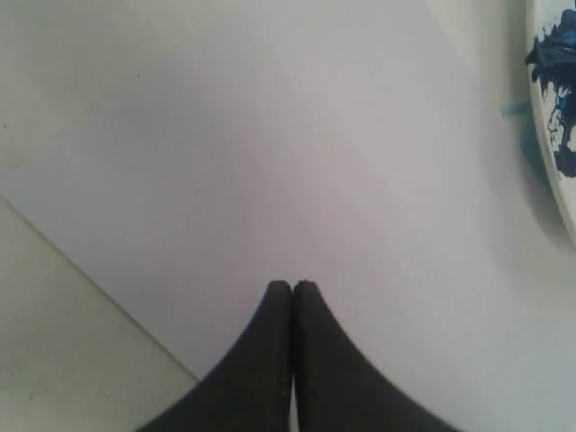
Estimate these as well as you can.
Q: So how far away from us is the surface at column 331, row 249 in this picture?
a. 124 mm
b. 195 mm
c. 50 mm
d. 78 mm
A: b. 195 mm
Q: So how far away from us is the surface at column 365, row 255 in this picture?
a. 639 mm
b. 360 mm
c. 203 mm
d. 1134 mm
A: c. 203 mm
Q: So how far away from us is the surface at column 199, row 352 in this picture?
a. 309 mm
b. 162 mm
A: b. 162 mm
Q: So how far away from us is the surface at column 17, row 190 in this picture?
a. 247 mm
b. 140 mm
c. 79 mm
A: b. 140 mm
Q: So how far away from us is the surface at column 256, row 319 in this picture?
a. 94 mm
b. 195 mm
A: a. 94 mm
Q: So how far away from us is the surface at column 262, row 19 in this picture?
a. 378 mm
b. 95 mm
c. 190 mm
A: c. 190 mm
